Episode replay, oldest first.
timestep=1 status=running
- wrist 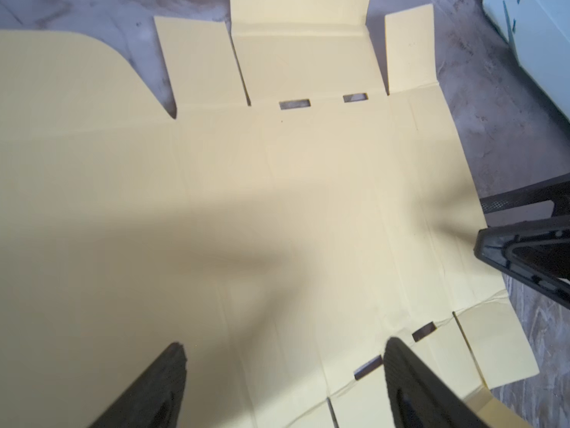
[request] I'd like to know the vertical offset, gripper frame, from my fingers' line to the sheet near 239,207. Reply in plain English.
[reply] In the tool frame, the sheet near 239,207's up/down displacement from the approach line is 30 mm up.
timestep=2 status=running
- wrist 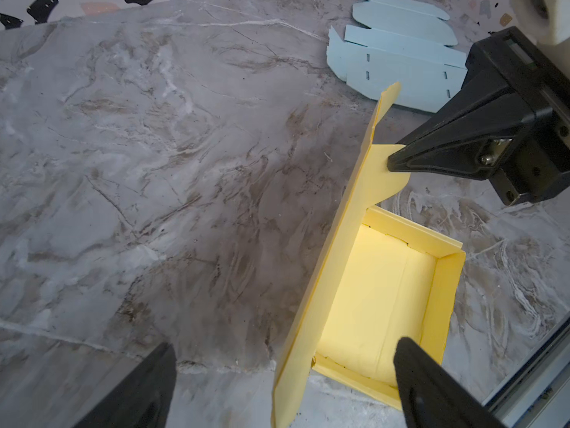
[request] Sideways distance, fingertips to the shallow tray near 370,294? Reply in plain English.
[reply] Seen from the wrist camera, the shallow tray near 370,294 is offset from the fingertips by 99 mm right.
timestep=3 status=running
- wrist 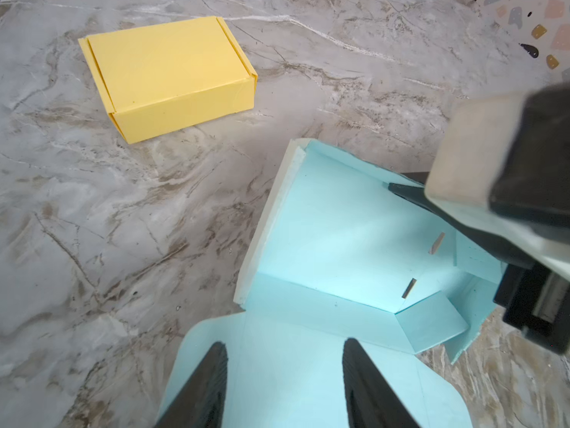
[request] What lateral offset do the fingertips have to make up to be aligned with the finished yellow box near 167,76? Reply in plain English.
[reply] Taken left-right from the claw, the finished yellow box near 167,76 is located 116 mm left.
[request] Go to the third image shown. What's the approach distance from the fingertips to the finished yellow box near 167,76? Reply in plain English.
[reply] Along the gripper's pointing direction, the finished yellow box near 167,76 lies ahead of the fingertips by 234 mm.
